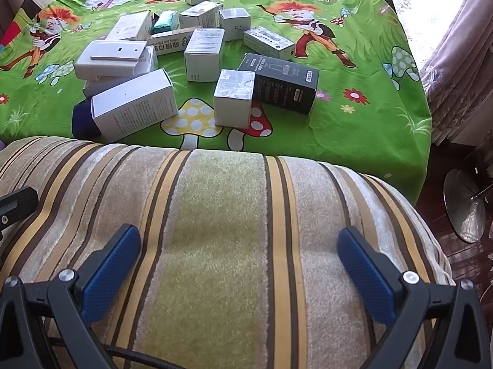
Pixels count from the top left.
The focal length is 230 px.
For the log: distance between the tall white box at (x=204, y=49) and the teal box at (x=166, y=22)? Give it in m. 0.139 m
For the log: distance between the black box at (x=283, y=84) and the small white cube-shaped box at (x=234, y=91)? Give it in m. 0.054 m
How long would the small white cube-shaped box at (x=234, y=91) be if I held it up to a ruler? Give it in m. 0.056 m
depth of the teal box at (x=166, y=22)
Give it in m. 0.314 m
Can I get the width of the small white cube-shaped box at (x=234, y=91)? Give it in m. 0.033 m
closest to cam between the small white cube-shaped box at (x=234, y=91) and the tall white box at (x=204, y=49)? the small white cube-shaped box
